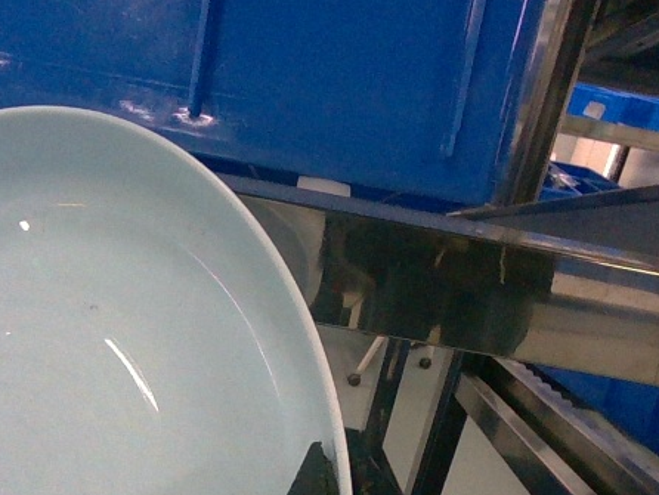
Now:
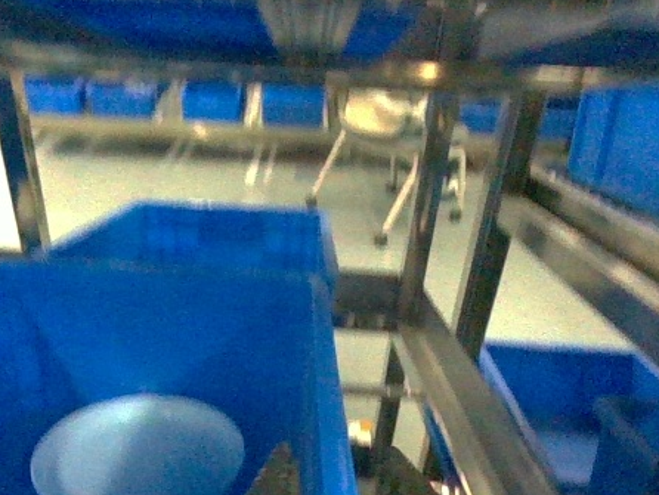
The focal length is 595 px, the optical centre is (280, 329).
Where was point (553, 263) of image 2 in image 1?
[498, 445]
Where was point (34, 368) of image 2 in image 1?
out of view
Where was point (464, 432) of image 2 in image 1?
out of view
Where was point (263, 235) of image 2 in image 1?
hidden
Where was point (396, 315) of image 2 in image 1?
hidden
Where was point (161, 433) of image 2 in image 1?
out of view
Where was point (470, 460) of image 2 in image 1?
out of view
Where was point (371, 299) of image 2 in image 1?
hidden
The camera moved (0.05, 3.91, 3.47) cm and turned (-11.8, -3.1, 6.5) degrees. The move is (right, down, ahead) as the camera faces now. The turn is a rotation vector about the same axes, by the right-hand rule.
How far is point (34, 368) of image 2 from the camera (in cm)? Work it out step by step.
In image 1: out of view, so can't triangulate
Depth: about 60.4 cm
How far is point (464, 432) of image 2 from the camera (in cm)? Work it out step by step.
In image 1: out of view, so can't triangulate
Depth: about 69.4 cm
